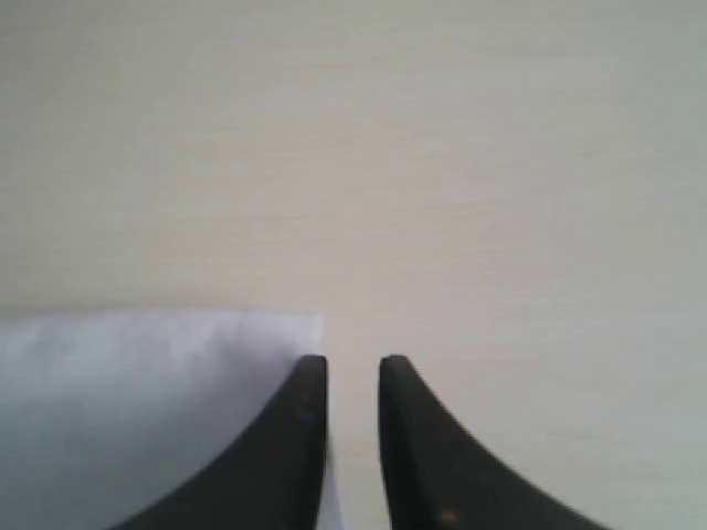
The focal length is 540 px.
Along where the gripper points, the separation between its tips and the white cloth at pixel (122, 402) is 0.043 m.
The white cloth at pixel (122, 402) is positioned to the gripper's left.
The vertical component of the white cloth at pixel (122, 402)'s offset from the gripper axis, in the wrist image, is 0.034 m down.
